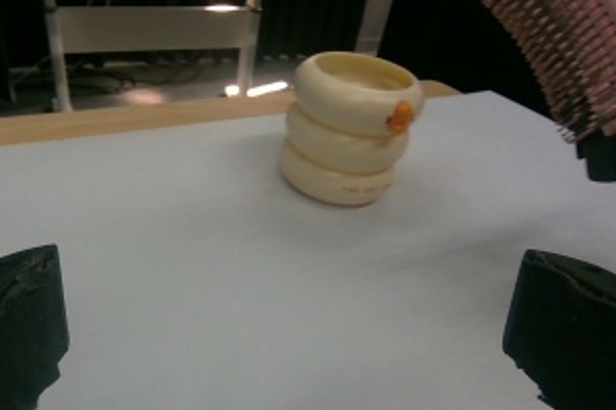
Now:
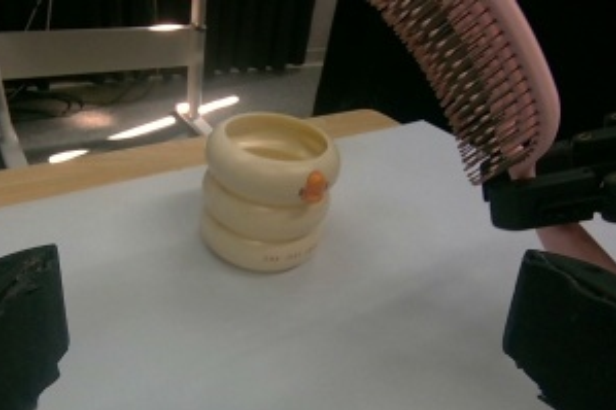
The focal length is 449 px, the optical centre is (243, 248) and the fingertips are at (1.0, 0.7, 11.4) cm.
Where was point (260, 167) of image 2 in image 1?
[349, 95]
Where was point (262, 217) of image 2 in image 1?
[345, 147]
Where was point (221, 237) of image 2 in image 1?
[300, 169]
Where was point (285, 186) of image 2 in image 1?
[373, 113]
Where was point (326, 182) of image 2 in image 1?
[412, 113]
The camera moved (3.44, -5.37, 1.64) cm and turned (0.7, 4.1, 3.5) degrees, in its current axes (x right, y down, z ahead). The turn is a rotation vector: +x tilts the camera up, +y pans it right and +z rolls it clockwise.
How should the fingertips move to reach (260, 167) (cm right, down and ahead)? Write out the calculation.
In image 1: (349, 95)
Lens distortion: small
Corrected for the turn = (349, 95) rotated by (-0.7, -4.1, -3.5) degrees = (306, 98)
Shift in y = 98 - 167 = -69 px
Pixels from centre = 98 - 248 = -150 px
Depth = (focal length * move down - pixels from centre * move ahead) / shift = (449 * (-5.37) - (-150) * 1.64) / (-69) = (-2411.13 - (-246)) / (-69) = -2165.13 / (-69) = 31.4 cm
Right of the camera = (x - centre x) * depth / focal length = (260 - 243) * 31.4 / 449 = 1.2 cm
Down from the camera = (y - centre y) * depth / focal length = (167 - 248) * 31.4 / 449 = -5.7 cm
Offset = (right, down, depth) - fingertips = (1.2, -5.7, 31.4) - (1.0, 0.7, 11.4) = (0.2, -6.4, 20.0) cm
Between the fingers? no
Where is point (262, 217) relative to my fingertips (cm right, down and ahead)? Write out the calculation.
In image 1: (345, 147)
Lens distortion: small
Corrected for the turn = (345, 147) rotated by (-0.7, -4.1, -3.5) degrees = (305, 149)
Shift in y = 149 - 217 = -68 px
Pixels from centre = 149 - 248 = -99 px
Depth = (focal length * move down - pixels from centre * move ahead) / shift = (449 * (-5.37) - (-99) * 1.64) / (-68) = (-2411.13 - (-162.36)) / (-68) = -2248.77 / (-68) = 33.1 cm
Right of the camera = (x - centre x) * depth / focal length = (262 - 243) * 33.1 / 449 = 1.4 cm
Down from the camera = (y - centre y) * depth / focal length = (217 - 248) * 33.1 / 449 = -2.3 cm
Offset = (right, down, depth) - fingertips = (1.4, -2.3, 33.1) - (1.0, 0.7, 11.4) = (0.4, -3.0, 21.7) cm
Between the fingers? no
